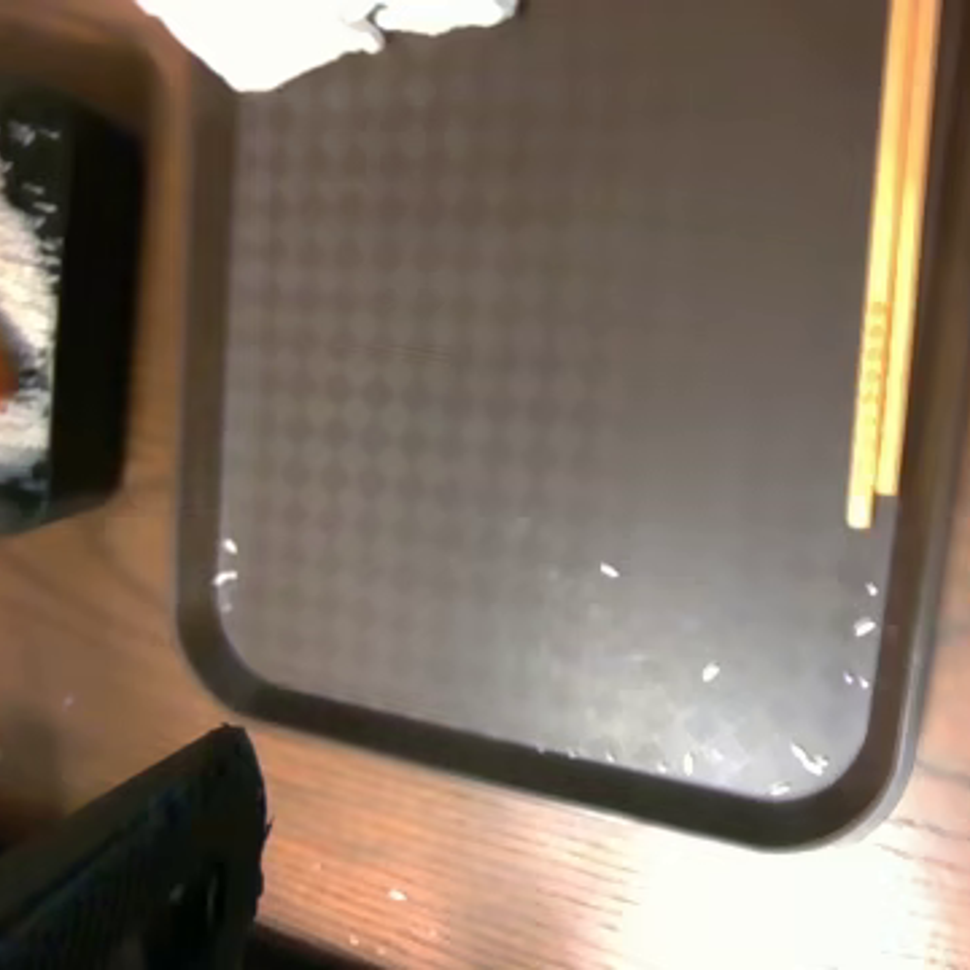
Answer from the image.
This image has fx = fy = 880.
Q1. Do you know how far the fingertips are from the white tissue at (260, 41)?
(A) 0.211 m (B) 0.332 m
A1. (B) 0.332 m

